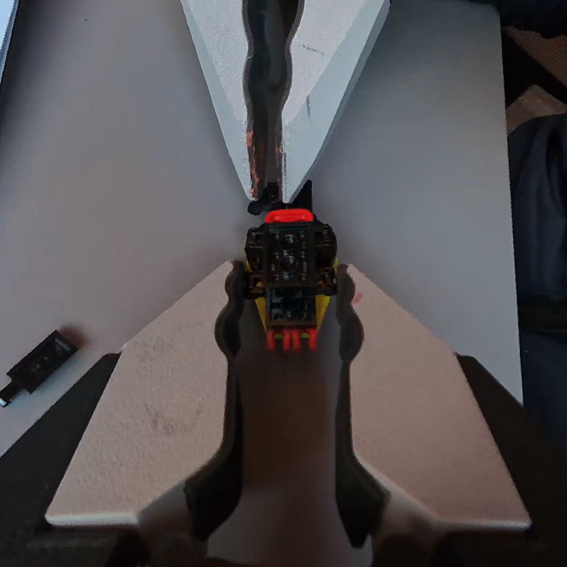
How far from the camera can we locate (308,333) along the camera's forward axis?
137 millimetres

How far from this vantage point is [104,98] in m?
0.154

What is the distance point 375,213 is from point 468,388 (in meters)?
0.129

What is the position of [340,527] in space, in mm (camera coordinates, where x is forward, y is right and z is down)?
(146, 20, 85)

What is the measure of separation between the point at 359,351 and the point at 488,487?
36mm

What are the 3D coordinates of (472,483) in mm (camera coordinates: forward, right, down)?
(66, 30, 31)

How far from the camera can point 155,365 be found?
90 millimetres

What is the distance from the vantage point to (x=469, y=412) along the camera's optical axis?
78 millimetres

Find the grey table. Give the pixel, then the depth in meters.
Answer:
(119, 125), 0.154 meters

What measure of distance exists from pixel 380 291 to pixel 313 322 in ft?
0.086

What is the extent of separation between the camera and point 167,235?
150 mm

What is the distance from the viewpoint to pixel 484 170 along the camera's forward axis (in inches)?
10.04

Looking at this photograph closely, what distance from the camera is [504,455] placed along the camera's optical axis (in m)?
0.070

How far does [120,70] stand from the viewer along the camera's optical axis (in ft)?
0.527

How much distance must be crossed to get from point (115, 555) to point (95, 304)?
0.086m
